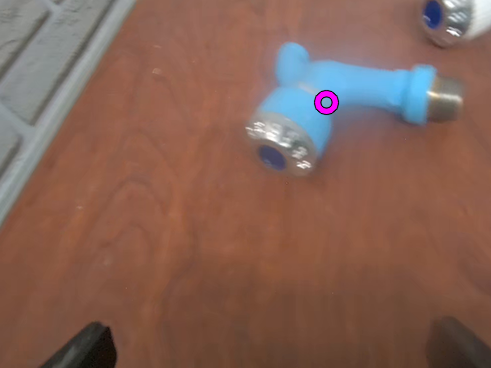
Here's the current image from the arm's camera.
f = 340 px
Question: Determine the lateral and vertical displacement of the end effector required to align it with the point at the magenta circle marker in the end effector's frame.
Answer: 1.0 inches right / 1.1 inches up

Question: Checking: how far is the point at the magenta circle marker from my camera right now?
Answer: 6.6 inches

